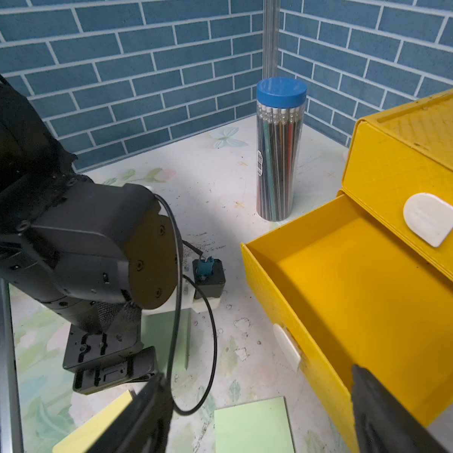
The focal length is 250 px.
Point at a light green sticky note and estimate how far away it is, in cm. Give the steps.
Position in the image: (251, 427)
Endpoints: (215, 427), (288, 424)
Size in the image = √((288 - 215)² + (427 - 424)²) = 73 px
Actual size ≈ 7.8 cm
Distance = focal length · actual size / size in the image = 250 · 7.8 / 73 = 26.7 cm
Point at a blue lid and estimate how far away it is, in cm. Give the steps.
Position in the image: (279, 91)
Endpoints: (257, 92), (306, 92)
Size in the image = 306 - 257 = 49 px
Actual size ≈ 6.3 cm
Distance = focal length · actual size / size in the image = 250 · 6.3 / 49 = 32.1 cm
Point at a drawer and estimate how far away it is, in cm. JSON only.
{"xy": [367, 307], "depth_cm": 27.3}
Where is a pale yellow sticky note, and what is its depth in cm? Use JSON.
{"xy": [80, 439], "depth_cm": 25.7}
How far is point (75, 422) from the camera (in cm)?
27.2
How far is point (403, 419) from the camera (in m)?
0.071
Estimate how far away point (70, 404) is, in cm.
28.2
